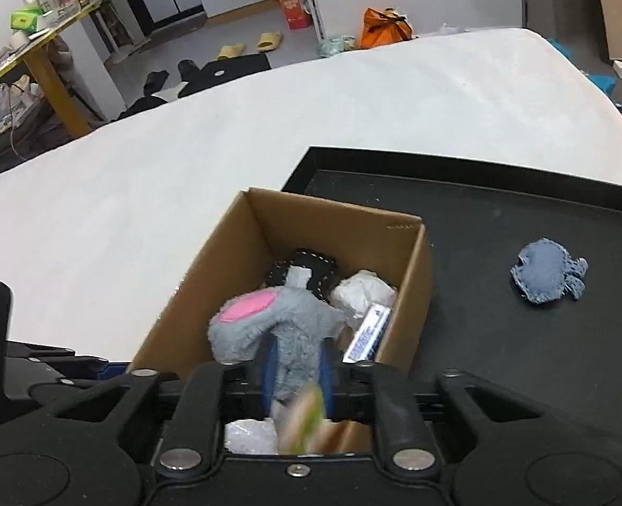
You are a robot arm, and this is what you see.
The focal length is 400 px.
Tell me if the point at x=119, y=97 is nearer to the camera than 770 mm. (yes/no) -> no
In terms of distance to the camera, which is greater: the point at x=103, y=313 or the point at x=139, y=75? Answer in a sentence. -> Comparing how far the point at x=103, y=313 and the point at x=139, y=75 are from the camera, the farther is the point at x=139, y=75.
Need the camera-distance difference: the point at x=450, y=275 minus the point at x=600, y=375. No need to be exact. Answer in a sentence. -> Relative to the point at x=600, y=375, the point at x=450, y=275 is further back by 94 mm.
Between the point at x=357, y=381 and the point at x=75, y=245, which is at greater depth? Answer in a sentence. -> Checking the point at x=357, y=381 against the point at x=75, y=245, the farther from the camera turns out to be the point at x=75, y=245.
